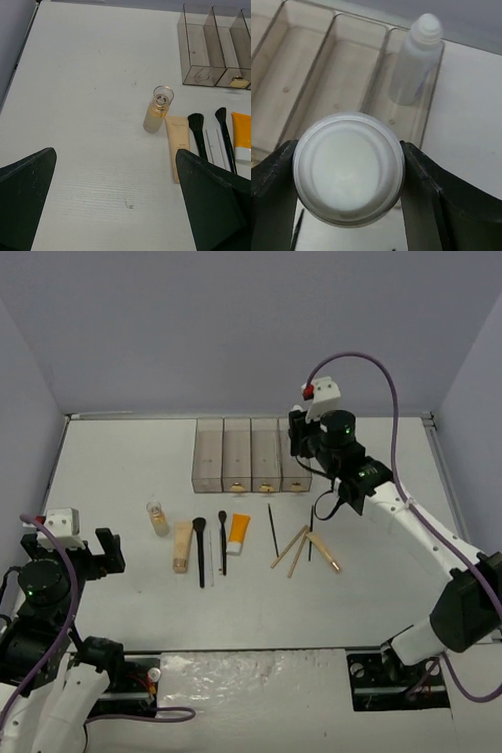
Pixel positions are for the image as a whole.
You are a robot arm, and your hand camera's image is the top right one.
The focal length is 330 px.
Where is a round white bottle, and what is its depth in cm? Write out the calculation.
Location: (349, 168)
Edge pixels: (348, 113), (348, 227)
Size in pixels = 227 − 113 = 114 px
True size ≈ 3.9 cm
Distance from the camera = focal length × true size ÷ size in pixels = 330 × 3.9 ÷ 114 = 11.3 cm
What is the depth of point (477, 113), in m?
0.470
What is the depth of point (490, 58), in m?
0.517
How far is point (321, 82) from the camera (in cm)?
48.5
